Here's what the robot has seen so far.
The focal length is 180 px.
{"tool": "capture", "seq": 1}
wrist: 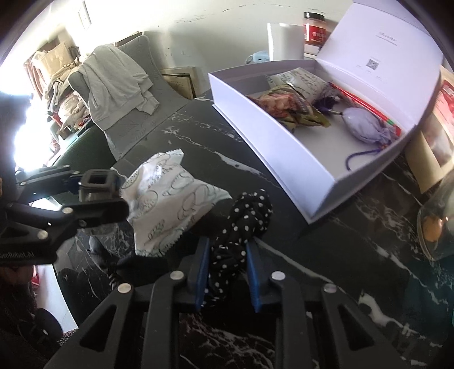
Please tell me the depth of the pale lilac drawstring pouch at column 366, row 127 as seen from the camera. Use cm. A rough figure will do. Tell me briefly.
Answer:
15cm, roughly.
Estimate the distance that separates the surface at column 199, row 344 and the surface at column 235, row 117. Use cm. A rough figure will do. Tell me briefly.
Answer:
My estimate is 23cm.
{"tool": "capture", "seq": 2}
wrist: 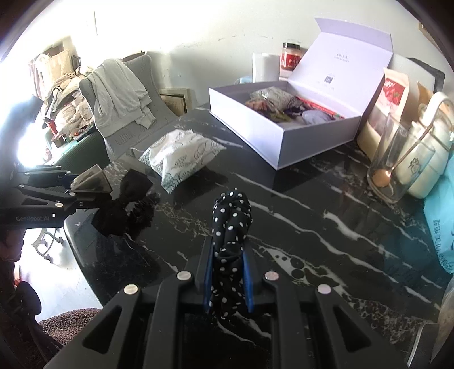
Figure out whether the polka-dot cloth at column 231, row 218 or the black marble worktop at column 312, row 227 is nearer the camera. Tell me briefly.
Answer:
It looks like the polka-dot cloth is nearer.
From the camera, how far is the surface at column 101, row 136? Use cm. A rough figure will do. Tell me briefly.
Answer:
72cm from the camera.
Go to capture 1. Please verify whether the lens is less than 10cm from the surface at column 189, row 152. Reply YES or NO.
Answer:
NO
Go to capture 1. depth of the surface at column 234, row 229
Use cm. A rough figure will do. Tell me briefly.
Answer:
12cm or so.
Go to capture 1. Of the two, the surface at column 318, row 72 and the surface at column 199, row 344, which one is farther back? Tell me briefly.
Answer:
The surface at column 318, row 72, it's more distant.
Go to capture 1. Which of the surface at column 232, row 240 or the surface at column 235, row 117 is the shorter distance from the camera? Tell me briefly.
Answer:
Pretty sure it's the surface at column 232, row 240.
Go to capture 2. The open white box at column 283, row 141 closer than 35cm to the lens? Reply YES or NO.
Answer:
YES
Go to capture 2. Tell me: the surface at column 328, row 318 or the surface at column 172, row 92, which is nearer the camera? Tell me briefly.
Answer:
The surface at column 328, row 318, I think.
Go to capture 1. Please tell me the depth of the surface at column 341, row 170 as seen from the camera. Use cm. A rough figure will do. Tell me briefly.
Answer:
Its depth is about 15cm.
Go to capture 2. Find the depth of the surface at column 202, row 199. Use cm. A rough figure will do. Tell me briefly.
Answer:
Depth: 20cm.
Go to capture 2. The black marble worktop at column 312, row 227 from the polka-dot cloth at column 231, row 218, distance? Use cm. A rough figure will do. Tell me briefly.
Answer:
approx 10cm
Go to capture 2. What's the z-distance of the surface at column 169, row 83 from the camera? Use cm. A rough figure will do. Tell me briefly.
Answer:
It's about 88cm away.
